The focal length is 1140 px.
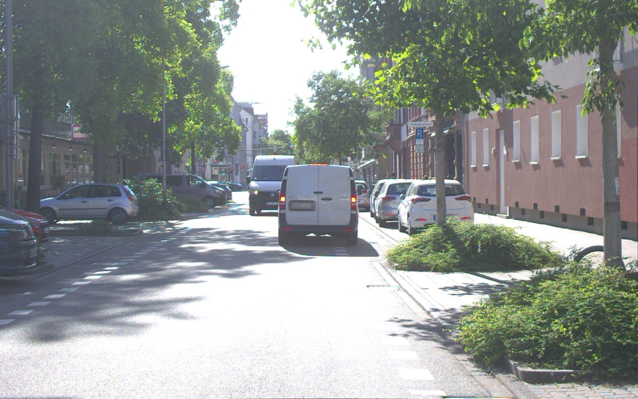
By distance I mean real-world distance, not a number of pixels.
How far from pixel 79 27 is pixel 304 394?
23350mm

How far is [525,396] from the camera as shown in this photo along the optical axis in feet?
27.3

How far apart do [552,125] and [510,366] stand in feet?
80.7

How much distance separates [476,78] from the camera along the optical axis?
20.2 m

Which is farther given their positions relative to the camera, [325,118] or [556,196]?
[325,118]

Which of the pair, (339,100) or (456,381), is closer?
(456,381)

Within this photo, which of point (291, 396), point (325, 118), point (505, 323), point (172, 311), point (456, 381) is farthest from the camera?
point (325, 118)

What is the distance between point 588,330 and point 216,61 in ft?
199

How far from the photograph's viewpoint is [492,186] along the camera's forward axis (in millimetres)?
43874

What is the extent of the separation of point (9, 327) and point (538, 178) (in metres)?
24.9

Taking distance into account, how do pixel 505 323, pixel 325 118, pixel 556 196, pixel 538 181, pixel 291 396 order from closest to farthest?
1. pixel 291 396
2. pixel 505 323
3. pixel 556 196
4. pixel 538 181
5. pixel 325 118

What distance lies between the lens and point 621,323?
29.7 feet

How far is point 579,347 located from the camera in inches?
353

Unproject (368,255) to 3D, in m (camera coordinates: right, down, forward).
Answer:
(1.08, 1.25, 23.73)

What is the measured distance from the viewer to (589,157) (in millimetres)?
28871

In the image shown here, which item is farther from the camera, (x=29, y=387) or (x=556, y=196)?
(x=556, y=196)

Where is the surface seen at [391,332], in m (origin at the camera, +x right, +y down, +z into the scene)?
(0.78, 1.42, 11.90)

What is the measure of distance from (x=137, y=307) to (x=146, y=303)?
505 millimetres

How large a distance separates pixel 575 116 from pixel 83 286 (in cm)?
1693

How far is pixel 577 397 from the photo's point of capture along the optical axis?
8.30 m

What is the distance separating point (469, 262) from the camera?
62.9ft

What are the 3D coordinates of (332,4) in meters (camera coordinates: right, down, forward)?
(0.25, -3.03, 18.23)

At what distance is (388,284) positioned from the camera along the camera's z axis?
57.7ft
